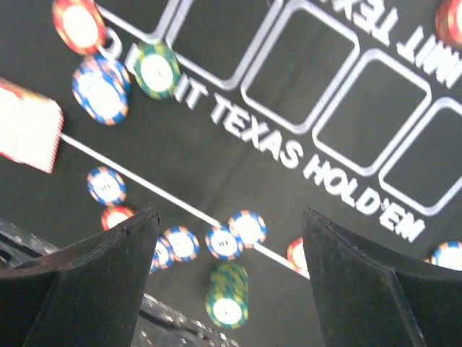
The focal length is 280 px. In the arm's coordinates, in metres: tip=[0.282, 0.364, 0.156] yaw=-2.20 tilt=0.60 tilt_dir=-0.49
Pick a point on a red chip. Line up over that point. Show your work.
Red chip: at (77, 19)
Going straight down, the gripper lands at: (242, 159)
Error right in the image ≈ -0.141 m
Error up in the image ≈ 0.122 m
Image right, in the arm's axes = (cos(yaw), sin(yaw)) = (cos(-2.20), sin(-2.20)) = (-0.589, -0.808)
Image up, in the arm's axes = (-sin(yaw), cos(yaw)) = (0.808, -0.589)
Move = error right × image right + error up × image up = -0.141 × (-0.589, -0.808) + 0.122 × (0.808, -0.589) = (0.182, 0.042) m
New position = tip + move = (0.282, 0.364) + (0.182, 0.042) = (0.464, 0.406) m
Distance to move = √(0.182² + 0.042²) = 0.187 m
Lined up already (within 0.02 m)? 0.187 ≥ 0.02, so no
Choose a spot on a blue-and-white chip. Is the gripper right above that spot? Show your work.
Blue-and-white chip: at (225, 246)
Going straight down, the gripper lands at: (242, 159)
Error right in the image ≈ -0.017 m
Error up in the image ≈ -0.096 m
Image right, in the arm's axes = (cos(yaw), sin(yaw)) = (cos(-2.20), sin(-2.20)) = (-0.589, -0.808)
Image up, in the arm's axes = (-sin(yaw), cos(yaw)) = (0.808, -0.589)
Move = error right × image right + error up × image up = -0.017 × (-0.589, -0.808) + (-0.096) × (0.808, -0.589) = (-0.068, 0.070) m
New position = tip + move = (0.282, 0.364) + (-0.068, 0.070) = (0.214, 0.434) m
Distance to move = √((-0.068)² + 0.070²) = 0.098 m
Lined up (within 0.02 m)? 0.098 ≥ 0.02, so no
